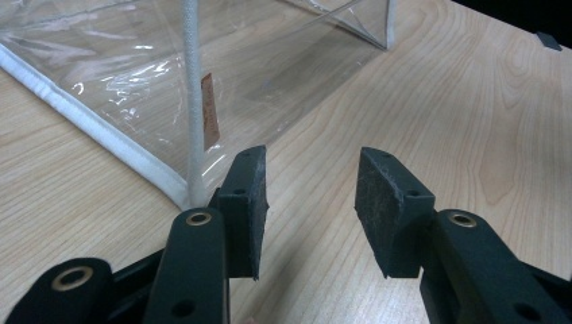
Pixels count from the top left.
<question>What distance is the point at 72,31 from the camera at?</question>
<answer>The camera is 0.212 metres from the point at 72,31.</answer>
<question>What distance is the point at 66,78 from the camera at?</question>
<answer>The camera is 0.179 metres from the point at 66,78.</answer>
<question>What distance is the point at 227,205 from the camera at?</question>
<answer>The camera is 0.072 metres from the point at 227,205.</answer>
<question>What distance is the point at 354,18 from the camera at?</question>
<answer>The camera is 0.316 metres from the point at 354,18.</answer>
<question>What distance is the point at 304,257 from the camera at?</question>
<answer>The camera is 0.133 metres from the point at 304,257.</answer>
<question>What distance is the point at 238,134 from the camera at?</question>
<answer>The camera is 0.175 metres from the point at 238,134.</answer>
